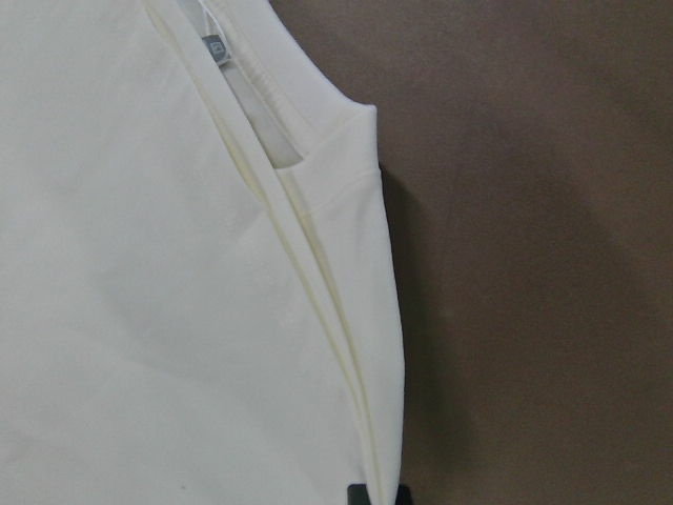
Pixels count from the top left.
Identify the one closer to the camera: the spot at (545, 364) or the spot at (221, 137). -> the spot at (545, 364)
